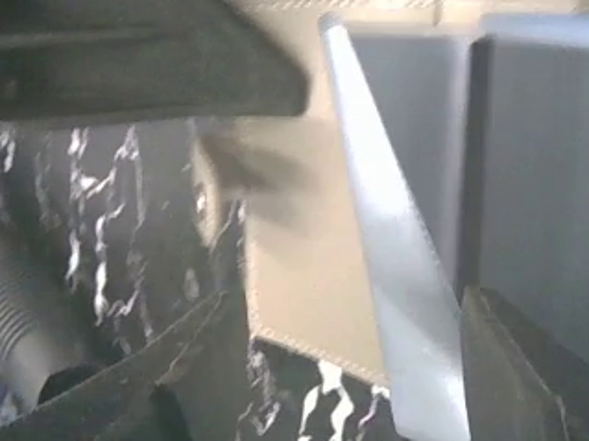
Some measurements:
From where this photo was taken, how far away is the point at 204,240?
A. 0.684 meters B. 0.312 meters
B
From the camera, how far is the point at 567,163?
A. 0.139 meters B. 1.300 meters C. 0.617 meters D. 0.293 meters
A
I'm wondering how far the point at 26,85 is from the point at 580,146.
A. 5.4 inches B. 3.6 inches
A
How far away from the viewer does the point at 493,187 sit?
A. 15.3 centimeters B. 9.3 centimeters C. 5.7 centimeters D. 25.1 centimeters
A
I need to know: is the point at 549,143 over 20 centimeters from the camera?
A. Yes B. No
B
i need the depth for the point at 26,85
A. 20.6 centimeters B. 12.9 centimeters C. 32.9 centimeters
A
